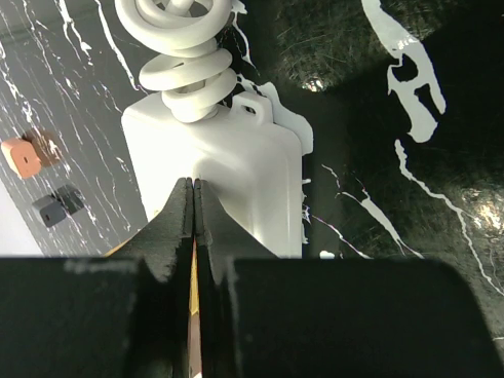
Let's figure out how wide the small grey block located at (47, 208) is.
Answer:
2.9 cm
